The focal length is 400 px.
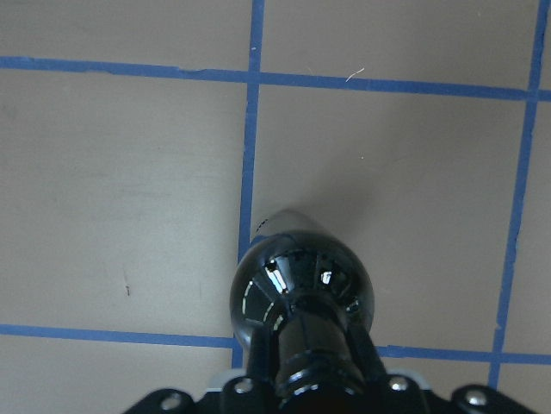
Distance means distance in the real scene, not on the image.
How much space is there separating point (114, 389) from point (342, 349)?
327mm

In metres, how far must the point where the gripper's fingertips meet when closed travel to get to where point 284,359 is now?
0.04

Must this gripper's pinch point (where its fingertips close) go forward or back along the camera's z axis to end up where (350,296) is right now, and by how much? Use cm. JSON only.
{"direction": "forward", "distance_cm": 2.5}

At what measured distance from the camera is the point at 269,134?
1.139 feet

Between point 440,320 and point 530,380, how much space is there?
107mm

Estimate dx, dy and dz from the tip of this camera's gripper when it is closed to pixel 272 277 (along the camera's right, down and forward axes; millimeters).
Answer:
(-15, -26, 23)

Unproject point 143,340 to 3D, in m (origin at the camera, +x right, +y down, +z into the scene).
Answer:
(-0.126, 0.124, 0.369)

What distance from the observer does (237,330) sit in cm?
19.5

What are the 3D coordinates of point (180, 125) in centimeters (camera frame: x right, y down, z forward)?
(-8.6, -7.0, 34.6)

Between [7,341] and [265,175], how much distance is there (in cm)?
28.6

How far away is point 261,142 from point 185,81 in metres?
0.08

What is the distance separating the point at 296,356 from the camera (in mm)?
123

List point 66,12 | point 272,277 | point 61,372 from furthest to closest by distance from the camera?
point 61,372 → point 66,12 → point 272,277

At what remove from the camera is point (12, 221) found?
356mm

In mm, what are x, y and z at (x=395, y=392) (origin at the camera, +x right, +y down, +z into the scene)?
(32, 51, 110)

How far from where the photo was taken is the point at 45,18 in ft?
1.10

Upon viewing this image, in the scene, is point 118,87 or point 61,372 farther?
point 61,372

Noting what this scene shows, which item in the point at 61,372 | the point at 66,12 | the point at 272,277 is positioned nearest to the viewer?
the point at 272,277

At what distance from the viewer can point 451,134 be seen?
34.7 cm

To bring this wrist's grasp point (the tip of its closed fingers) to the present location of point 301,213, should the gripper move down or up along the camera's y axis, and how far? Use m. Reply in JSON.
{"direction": "up", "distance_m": 0.052}

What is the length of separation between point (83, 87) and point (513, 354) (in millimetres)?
458

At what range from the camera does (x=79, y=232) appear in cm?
35.7

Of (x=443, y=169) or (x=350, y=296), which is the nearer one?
(x=350, y=296)

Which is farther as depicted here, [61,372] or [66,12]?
[61,372]

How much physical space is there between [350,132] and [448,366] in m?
0.24

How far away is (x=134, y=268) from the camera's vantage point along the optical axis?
361 mm

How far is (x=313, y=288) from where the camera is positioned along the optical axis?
177 mm
